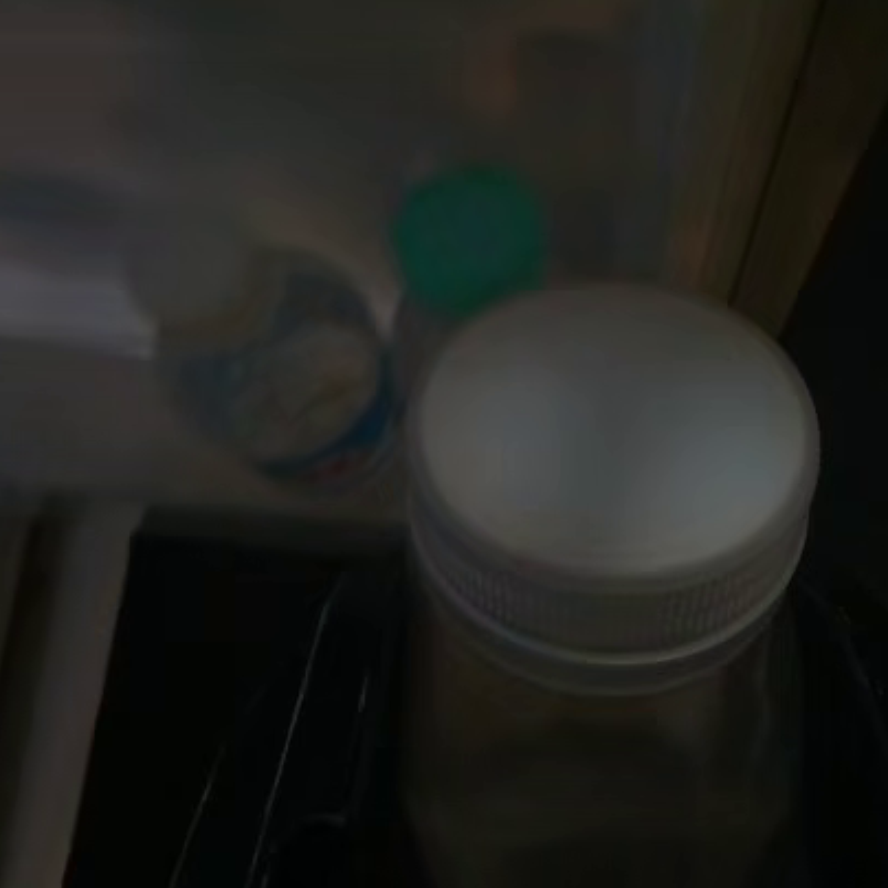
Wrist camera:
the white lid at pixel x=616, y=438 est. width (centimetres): 3.2
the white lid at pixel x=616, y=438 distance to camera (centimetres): 7.2
